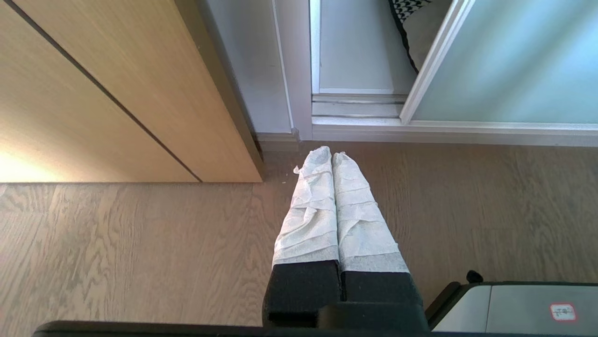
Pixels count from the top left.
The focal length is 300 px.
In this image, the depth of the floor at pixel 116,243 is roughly 29.7 in.
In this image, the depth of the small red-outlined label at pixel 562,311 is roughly 16.9 in.
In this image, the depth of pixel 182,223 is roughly 30.1 in.
